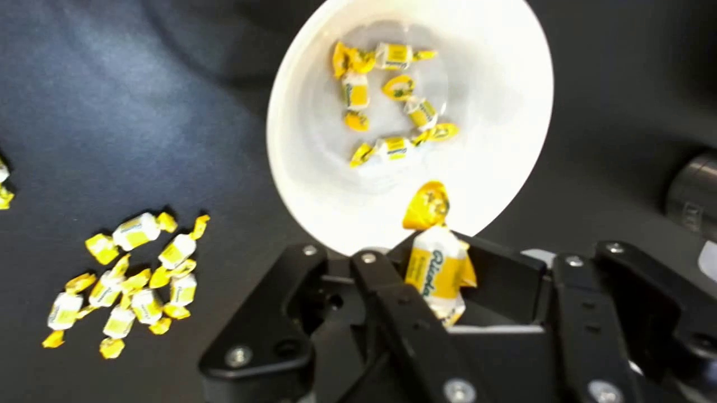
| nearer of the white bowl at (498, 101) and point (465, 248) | Point (465, 248) |
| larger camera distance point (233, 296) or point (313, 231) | Point (233, 296) |
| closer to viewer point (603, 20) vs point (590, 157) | Point (603, 20) |
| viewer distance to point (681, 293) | 107 mm |
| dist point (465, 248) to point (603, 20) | 280 mm |
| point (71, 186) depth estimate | 251 mm |
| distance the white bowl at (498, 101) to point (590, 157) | 167 mm |
